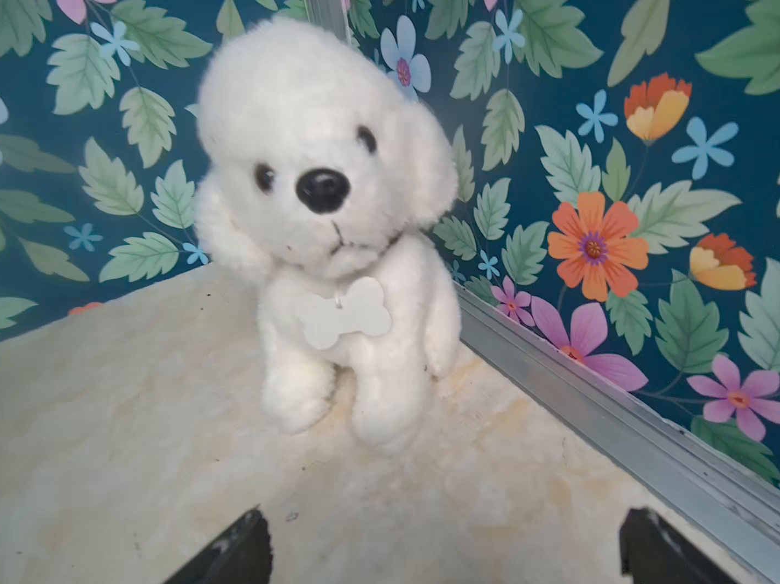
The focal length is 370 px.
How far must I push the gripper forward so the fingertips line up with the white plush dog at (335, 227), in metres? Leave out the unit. 0.110
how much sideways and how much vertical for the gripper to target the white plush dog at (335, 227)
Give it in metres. 0.048 to the left and 0.048 up
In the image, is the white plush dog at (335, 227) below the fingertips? no
